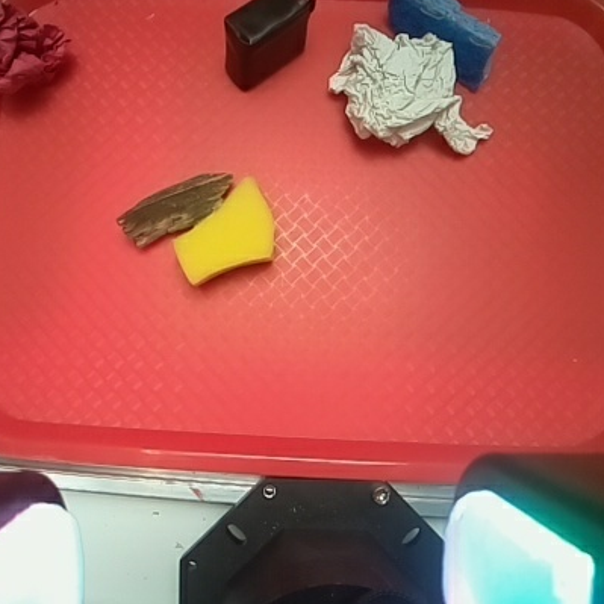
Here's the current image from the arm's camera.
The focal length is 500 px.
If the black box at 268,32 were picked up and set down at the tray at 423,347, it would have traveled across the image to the right.
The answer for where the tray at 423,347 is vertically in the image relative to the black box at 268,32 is down.
